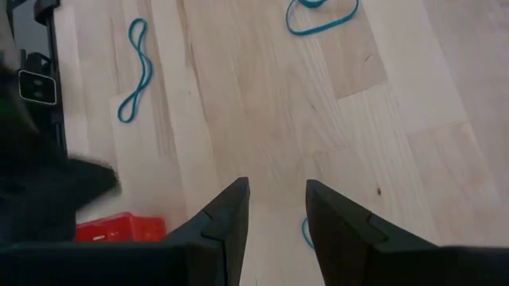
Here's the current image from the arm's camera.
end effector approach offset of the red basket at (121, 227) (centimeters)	11
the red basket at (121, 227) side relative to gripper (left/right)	left
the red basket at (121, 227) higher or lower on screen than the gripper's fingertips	lower
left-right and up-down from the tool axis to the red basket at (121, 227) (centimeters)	left 14, down 11
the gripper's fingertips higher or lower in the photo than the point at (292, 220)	higher
